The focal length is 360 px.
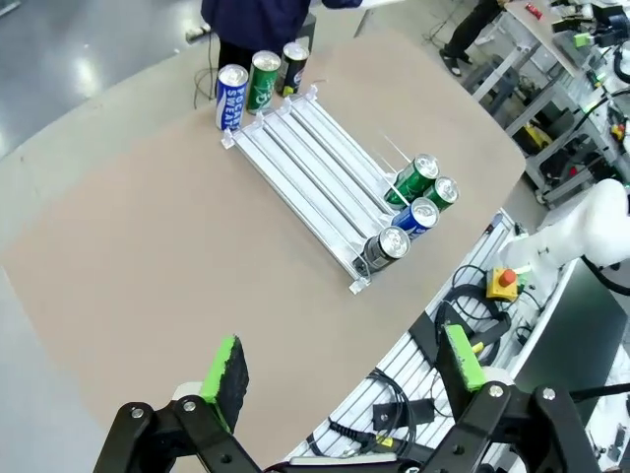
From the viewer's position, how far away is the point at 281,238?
622mm

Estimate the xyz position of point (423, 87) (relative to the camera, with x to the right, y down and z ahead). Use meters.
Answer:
(0.298, -0.419, 0.881)

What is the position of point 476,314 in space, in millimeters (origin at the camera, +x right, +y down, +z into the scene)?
(422, 191, 849)

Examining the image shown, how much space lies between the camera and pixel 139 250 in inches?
21.52

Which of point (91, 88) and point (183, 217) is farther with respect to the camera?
point (91, 88)

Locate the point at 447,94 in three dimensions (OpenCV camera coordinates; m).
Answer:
(0.375, -0.414, 0.901)

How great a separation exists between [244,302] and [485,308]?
0.645 metres

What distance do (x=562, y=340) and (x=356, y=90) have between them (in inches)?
34.96

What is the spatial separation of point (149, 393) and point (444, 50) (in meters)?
2.881

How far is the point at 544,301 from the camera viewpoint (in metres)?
0.882

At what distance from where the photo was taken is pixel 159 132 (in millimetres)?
627

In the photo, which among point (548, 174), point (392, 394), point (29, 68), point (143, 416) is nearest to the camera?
point (143, 416)

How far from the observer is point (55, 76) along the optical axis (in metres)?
1.541

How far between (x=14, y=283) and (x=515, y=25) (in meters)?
4.132

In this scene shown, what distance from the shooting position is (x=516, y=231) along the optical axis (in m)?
0.978

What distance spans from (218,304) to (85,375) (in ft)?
0.837

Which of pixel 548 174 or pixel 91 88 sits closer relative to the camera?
pixel 91 88

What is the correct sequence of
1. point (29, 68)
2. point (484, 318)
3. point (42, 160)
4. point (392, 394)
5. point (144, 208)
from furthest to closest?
point (29, 68), point (42, 160), point (484, 318), point (392, 394), point (144, 208)

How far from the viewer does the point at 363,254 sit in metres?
0.584

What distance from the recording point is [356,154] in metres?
0.724

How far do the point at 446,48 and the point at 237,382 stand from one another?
292.6 centimetres

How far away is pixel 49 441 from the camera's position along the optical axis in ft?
3.268
